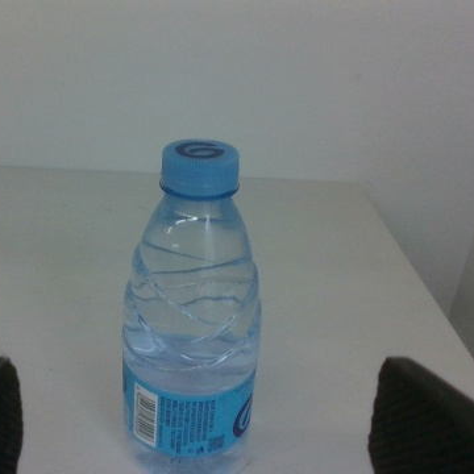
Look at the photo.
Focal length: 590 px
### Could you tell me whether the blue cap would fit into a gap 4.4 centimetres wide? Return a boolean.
True

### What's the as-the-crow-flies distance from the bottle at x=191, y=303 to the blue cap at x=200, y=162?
It's about 5.7 centimetres.

